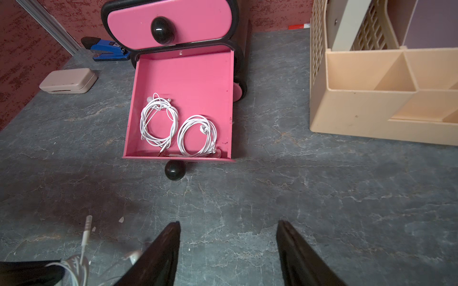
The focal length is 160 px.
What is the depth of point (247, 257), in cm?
20.6
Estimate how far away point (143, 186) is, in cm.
28.3
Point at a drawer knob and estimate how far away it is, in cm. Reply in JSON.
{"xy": [174, 170], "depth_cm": 22.9}
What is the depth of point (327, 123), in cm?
23.7
